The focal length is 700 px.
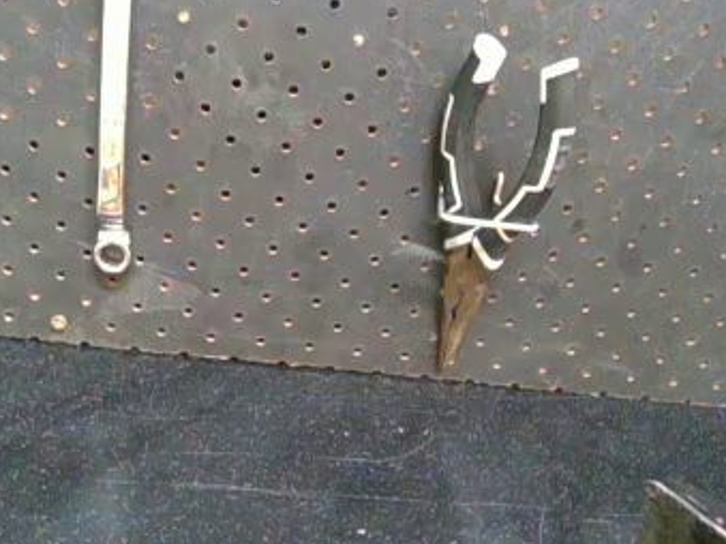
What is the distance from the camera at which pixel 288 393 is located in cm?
35.4

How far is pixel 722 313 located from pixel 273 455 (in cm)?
25.4

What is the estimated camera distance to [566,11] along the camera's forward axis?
322mm

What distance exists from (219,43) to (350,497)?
209mm

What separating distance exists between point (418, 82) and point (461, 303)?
0.114 meters

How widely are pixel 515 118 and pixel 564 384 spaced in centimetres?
15.5

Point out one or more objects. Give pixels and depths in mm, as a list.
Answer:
- wrench (114,80): 303 mm

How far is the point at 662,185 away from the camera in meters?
0.361

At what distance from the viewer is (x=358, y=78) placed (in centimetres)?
32.0

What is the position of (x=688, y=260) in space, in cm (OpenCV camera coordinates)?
(16.7, -0.6, 38.0)

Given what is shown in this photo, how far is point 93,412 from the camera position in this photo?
314 millimetres

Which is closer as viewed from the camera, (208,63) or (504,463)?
(208,63)

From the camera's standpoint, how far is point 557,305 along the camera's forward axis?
1.250ft

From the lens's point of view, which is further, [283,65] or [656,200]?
[656,200]

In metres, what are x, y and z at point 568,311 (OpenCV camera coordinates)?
(0.108, 0.021, 0.383)

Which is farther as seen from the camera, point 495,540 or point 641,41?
point 641,41

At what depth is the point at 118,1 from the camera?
0.290m

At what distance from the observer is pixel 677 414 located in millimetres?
405
